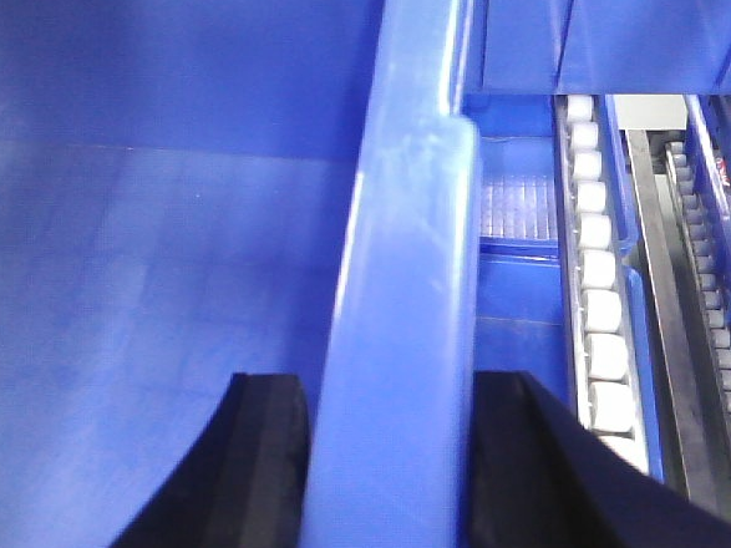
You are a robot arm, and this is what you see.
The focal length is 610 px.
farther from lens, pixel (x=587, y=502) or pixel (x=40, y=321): pixel (x=40, y=321)
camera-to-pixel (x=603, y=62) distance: 51.5cm
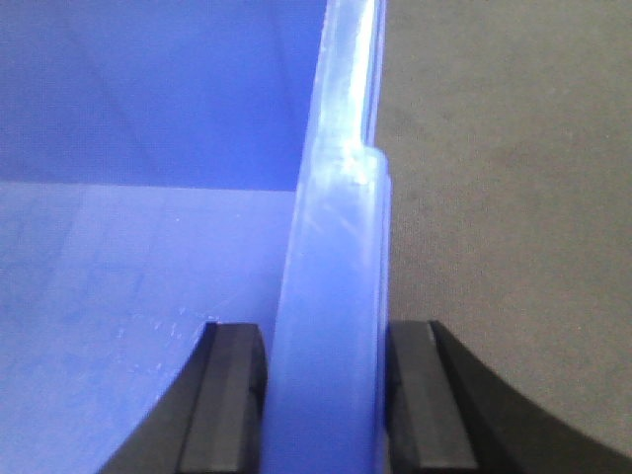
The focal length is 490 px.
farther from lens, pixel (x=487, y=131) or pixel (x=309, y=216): pixel (x=487, y=131)
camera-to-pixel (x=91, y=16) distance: 23.1cm
